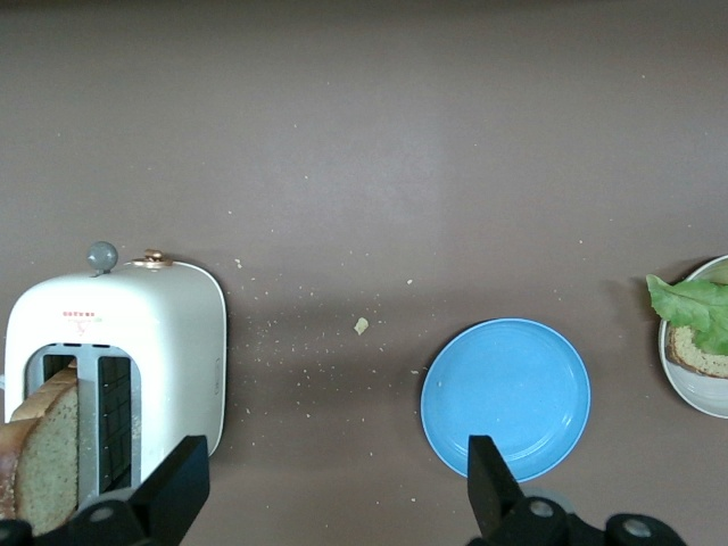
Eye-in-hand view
**Question:** So how far away from us is point (197,411) in this picture? I need it in cm.
**Answer:** 40.9 cm

**Question:** depth of point (297,501)
I need it in cm.
**Answer:** 52.9 cm

**Question:** For this image, determine the depth of point (379,213). I need it in cm.
**Answer:** 49.9 cm

**Question:** I want to know how far point (439,91) is from the camera. I need it in cm.
**Answer:** 48.8 cm

**Question:** Estimate depth: point (687,287). I need it in cm.
**Answer:** 49.0 cm

